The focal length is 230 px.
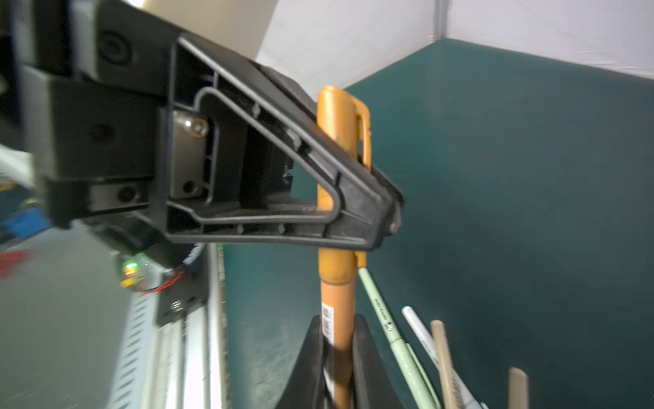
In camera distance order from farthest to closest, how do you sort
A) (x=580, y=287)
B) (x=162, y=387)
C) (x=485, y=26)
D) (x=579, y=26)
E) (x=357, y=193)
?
1. (x=485, y=26)
2. (x=579, y=26)
3. (x=162, y=387)
4. (x=580, y=287)
5. (x=357, y=193)

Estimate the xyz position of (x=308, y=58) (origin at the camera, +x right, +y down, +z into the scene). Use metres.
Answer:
(-0.079, -0.331, 0.586)

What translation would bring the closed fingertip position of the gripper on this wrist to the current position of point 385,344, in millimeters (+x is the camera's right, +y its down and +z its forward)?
(47, 84, 131)

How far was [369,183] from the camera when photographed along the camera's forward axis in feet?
0.211

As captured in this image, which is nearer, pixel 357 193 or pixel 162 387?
pixel 357 193

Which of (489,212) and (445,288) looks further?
(489,212)

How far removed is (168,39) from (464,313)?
0.923 ft

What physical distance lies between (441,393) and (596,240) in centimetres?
21.9

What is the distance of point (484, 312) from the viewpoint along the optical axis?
0.734 feet

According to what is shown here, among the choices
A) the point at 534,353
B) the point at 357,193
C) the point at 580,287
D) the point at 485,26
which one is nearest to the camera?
the point at 357,193

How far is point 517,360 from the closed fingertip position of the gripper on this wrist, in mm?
200

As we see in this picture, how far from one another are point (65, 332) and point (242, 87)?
50.1 centimetres

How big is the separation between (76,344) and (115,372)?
0.099 m

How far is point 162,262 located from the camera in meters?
0.321

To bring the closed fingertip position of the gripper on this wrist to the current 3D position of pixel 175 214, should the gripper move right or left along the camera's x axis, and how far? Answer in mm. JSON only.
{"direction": "left", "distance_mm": 59}

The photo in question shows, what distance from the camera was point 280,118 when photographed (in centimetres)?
6.9

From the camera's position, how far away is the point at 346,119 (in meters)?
0.072

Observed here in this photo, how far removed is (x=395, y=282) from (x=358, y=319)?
192mm

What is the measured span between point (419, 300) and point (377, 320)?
49mm

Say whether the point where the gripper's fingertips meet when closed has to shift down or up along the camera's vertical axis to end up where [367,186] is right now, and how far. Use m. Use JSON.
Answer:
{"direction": "up", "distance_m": 0.053}

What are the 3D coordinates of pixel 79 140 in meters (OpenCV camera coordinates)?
(-0.077, -0.016, 0.068)

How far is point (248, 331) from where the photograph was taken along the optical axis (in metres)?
0.269

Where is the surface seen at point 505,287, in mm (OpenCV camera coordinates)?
(168, 86, 232)

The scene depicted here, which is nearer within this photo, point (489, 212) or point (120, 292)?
point (489, 212)

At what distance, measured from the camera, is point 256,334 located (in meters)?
0.265

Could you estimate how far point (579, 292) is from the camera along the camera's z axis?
8.46 inches

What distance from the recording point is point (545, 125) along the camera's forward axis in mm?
357
